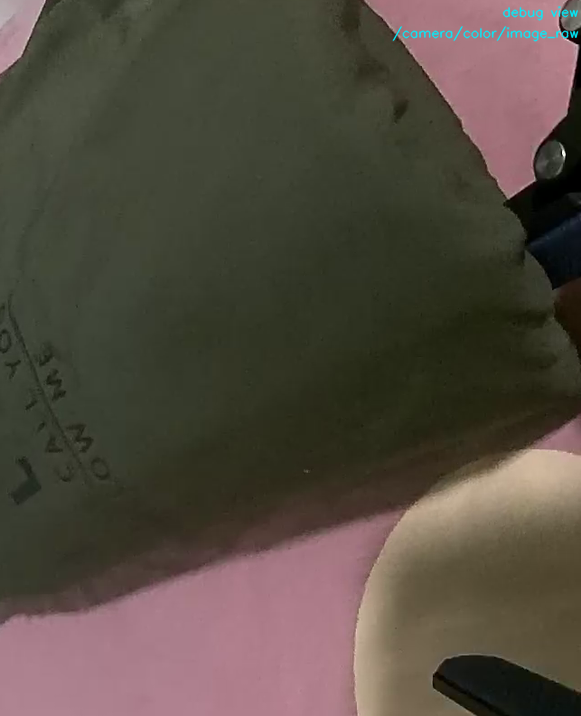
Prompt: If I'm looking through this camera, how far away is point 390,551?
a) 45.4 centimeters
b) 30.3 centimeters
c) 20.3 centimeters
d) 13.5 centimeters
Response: d) 13.5 centimeters

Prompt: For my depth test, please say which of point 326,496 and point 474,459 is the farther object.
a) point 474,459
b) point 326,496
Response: b) point 326,496

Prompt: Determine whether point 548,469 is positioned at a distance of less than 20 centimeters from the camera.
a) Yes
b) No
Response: a) Yes

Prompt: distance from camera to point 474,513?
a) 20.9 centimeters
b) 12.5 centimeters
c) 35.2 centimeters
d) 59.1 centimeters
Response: b) 12.5 centimeters

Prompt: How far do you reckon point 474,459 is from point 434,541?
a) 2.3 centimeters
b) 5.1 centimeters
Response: a) 2.3 centimeters

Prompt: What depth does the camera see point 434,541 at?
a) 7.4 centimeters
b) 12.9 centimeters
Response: b) 12.9 centimeters

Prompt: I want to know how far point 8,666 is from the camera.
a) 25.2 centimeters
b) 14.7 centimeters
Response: a) 25.2 centimeters

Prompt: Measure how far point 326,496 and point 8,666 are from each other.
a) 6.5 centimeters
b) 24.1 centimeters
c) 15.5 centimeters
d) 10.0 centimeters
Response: b) 24.1 centimeters

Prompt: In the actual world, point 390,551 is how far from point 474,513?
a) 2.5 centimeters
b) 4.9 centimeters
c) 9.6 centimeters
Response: a) 2.5 centimeters

